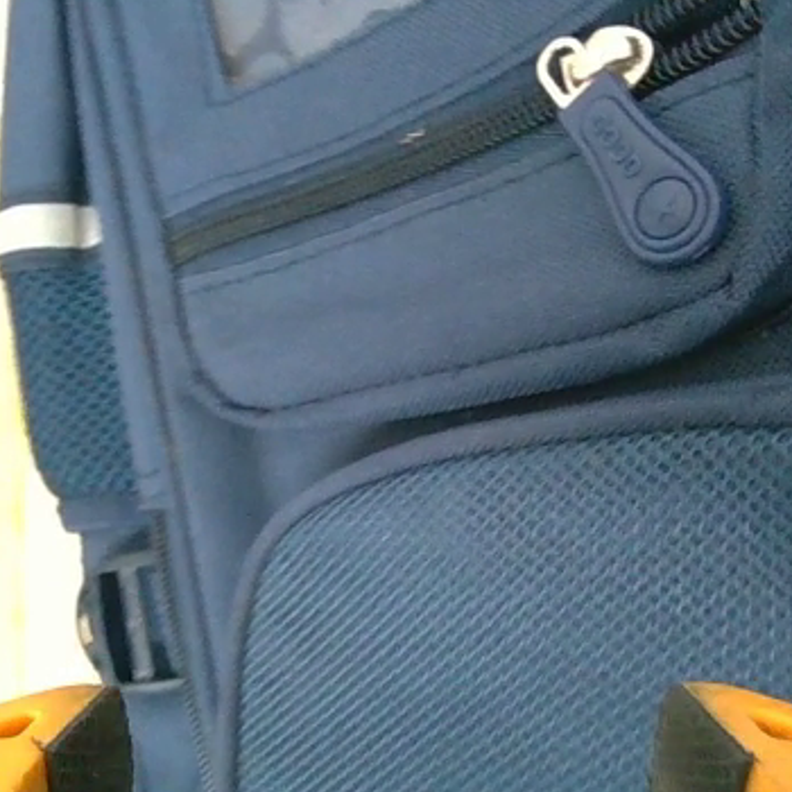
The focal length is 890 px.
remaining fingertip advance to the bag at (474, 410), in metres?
0.057 m
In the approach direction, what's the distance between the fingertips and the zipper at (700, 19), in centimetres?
5.6 cm
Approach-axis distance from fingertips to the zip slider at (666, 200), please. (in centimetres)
4.5 cm
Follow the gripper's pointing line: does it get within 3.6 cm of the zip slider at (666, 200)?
no
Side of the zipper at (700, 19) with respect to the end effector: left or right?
right
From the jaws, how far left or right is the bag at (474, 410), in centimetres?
right: 1.2 cm
